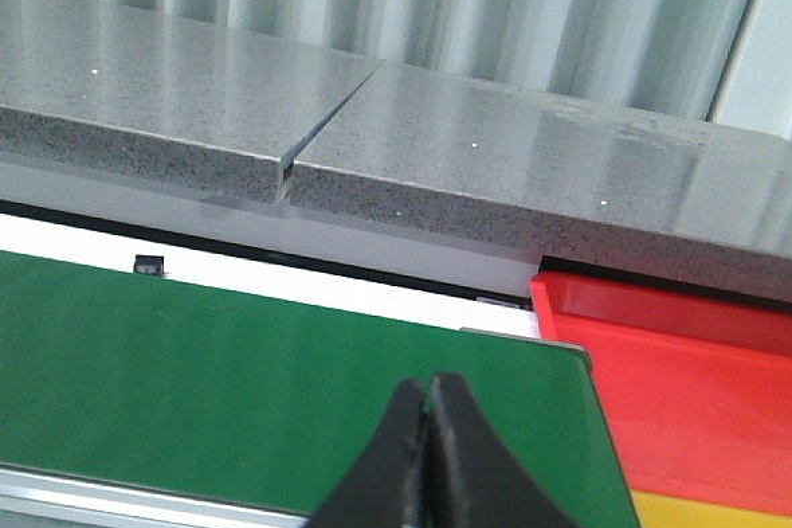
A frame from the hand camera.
1. How far are the pincers' tips from the red tray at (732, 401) (metres)?
0.444
